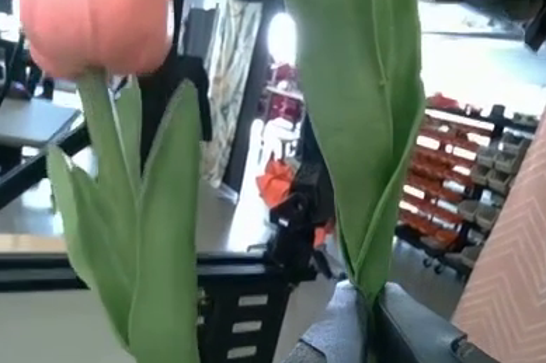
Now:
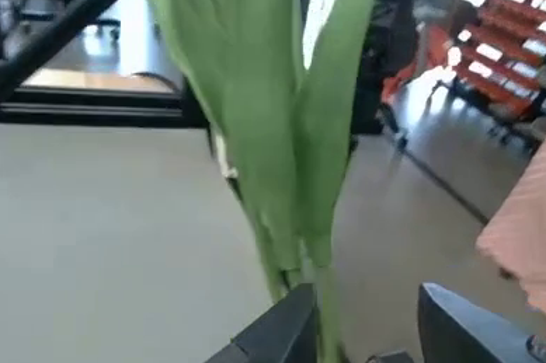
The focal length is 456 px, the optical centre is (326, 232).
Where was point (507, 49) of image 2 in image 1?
[429, 188]
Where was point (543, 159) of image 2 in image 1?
[475, 286]
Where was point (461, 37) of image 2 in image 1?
hidden
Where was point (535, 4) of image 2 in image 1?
[448, 150]
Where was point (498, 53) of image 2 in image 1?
[422, 192]
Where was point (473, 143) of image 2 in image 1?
[410, 275]
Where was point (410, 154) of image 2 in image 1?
hidden
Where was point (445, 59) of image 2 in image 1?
hidden
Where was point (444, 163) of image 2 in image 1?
hidden
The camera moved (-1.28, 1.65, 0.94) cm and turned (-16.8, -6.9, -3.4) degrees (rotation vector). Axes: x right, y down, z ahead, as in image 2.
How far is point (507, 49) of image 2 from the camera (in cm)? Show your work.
Match in image 1: (429, 188)
Lens distortion: small
With the camera's turn undone = (429, 188) rotated by (16.8, 6.9, 3.4) degrees = (506, 49)
Disparity in x = 506 − 507 = -1 px, too small to triangulate
Depth ≈ 346.7 cm
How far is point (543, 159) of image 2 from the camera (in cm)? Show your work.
Match in image 1: (475, 286)
Lens distortion: small
With the camera's turn undone = (475, 286) rotated by (16.8, 6.9, 3.4) degrees = (540, 162)
Disparity in x = 540 − 543 = -3 px, too small to triangulate
Depth ≈ 189.2 cm
